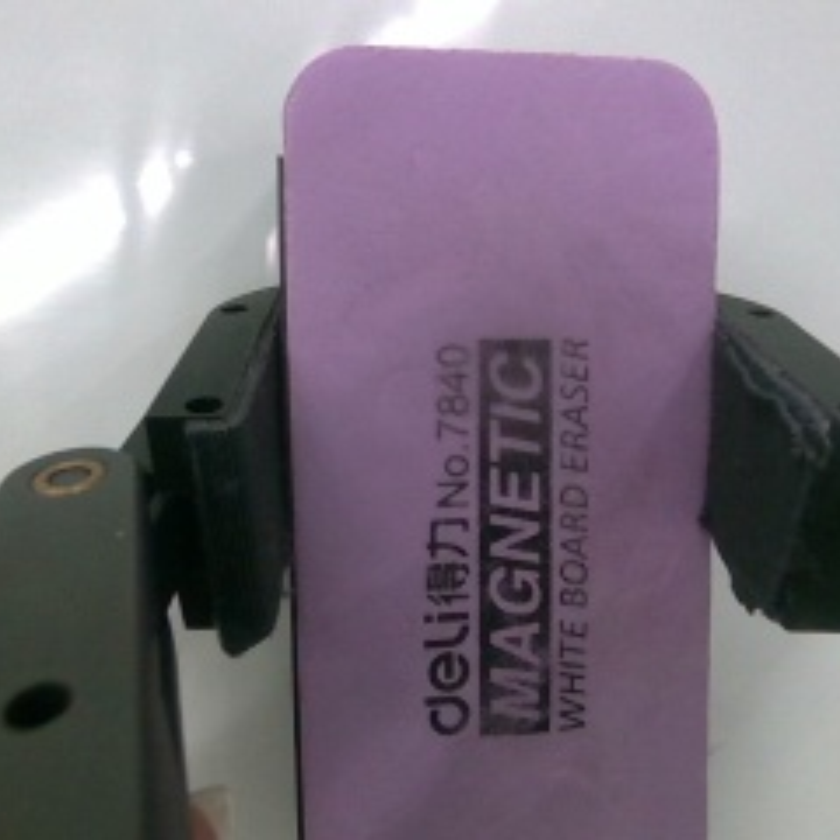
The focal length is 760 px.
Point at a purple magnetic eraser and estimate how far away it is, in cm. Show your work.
Location: (498, 187)
Opposite edges: (292, 444), (705, 444)
Size in the image = 705 - 292 = 413 px
Physical size ~ 5.2 cm
Depth = focal length * physical size / size in the image = 760 * 5.2 / 413 = 9.6 cm
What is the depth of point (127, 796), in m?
0.045
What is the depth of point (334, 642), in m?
0.094
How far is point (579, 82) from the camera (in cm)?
9.2
